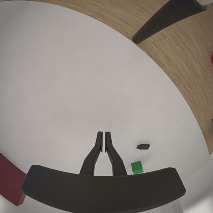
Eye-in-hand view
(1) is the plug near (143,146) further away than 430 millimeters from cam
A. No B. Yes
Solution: A.
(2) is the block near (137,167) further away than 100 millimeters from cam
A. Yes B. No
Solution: A.
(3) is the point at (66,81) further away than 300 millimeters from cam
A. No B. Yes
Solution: A.
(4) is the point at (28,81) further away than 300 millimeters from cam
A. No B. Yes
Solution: A.
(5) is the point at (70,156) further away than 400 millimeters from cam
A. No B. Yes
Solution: A.
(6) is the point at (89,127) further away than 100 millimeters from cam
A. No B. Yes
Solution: B.
